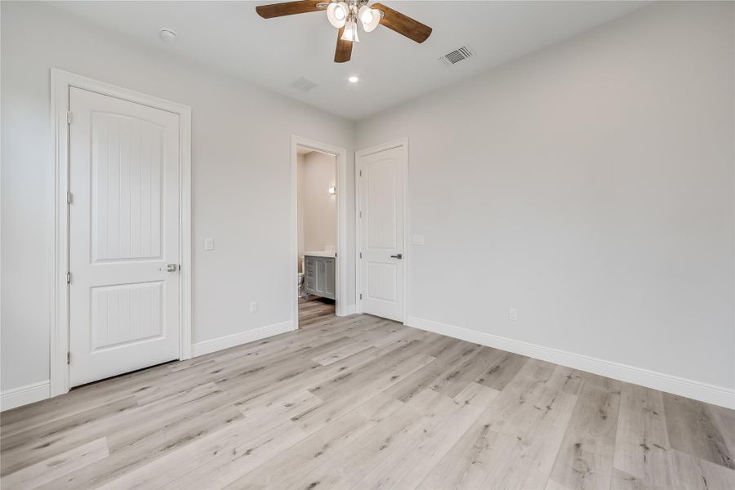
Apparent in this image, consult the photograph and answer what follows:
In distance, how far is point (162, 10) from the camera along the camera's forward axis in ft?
7.68

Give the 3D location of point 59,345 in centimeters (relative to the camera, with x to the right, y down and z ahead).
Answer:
(-235, 76, 229)

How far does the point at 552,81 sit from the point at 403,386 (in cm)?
305

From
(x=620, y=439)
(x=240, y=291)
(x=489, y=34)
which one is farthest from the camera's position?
(x=240, y=291)

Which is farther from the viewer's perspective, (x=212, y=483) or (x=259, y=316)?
(x=259, y=316)

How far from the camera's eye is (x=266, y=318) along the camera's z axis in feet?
11.7

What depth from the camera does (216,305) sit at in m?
3.15

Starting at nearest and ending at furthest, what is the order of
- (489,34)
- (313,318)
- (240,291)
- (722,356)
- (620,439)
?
(620,439), (722,356), (489,34), (240,291), (313,318)

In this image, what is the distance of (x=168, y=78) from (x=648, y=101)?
163 inches

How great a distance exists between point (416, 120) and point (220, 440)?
3.76 metres

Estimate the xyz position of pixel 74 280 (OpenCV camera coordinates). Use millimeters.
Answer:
(-2307, 280, 2365)

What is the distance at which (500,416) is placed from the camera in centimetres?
200

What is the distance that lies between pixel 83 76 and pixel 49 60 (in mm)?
192

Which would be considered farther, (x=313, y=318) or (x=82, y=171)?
(x=313, y=318)

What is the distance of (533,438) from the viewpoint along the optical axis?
1.78 meters

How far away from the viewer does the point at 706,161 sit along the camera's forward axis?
215cm

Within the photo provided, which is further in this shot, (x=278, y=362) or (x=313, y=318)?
(x=313, y=318)

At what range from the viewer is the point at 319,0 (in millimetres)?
1963

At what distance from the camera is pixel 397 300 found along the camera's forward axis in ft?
13.5

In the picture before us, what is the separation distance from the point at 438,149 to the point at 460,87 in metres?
0.71

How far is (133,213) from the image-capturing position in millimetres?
2635

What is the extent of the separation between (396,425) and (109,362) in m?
2.44

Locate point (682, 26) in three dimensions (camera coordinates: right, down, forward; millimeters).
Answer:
(2325, -1613, 2217)
